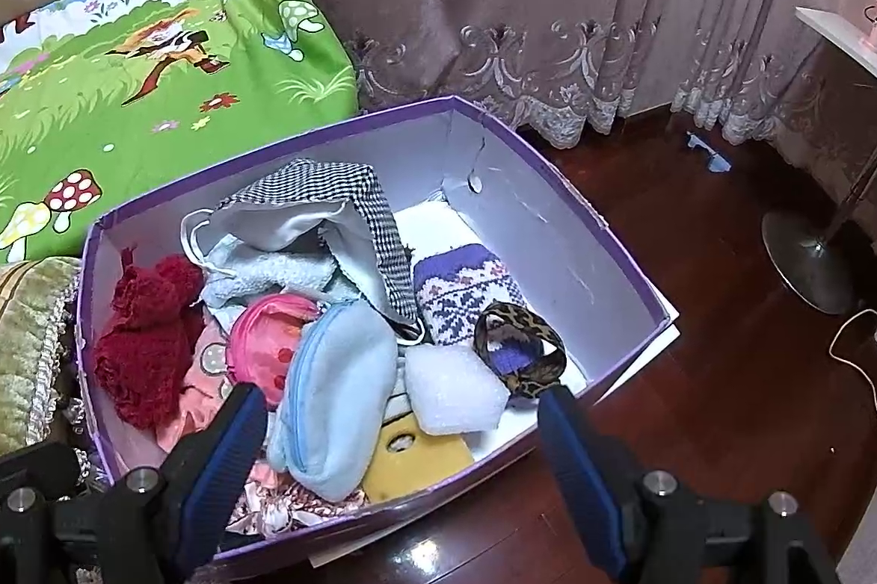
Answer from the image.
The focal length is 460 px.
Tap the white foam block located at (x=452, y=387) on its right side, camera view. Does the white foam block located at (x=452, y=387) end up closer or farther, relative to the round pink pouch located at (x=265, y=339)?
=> closer
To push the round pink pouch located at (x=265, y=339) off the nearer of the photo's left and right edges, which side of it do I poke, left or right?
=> right
